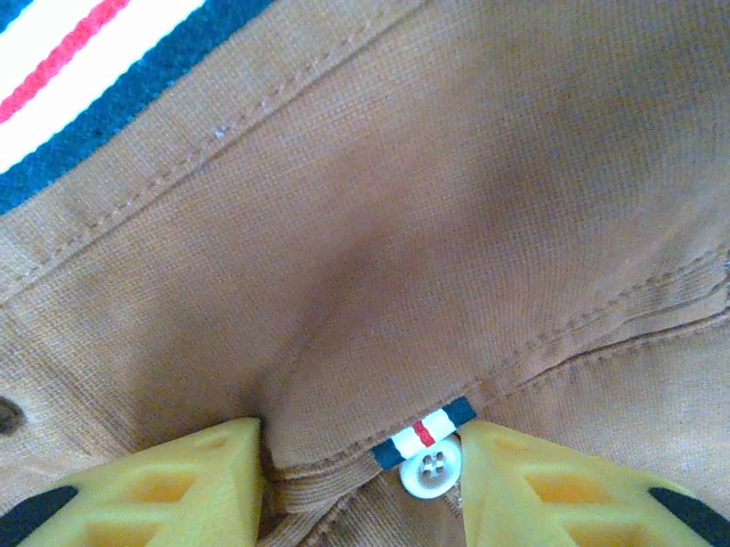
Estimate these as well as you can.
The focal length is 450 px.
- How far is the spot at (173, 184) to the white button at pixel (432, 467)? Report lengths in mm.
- 68 mm.
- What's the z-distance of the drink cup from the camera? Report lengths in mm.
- Drink cup not found.
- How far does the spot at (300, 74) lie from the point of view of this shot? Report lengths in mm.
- 61 mm.
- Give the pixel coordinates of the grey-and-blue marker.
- No grey-and-blue marker in view.
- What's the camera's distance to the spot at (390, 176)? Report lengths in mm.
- 69 mm.
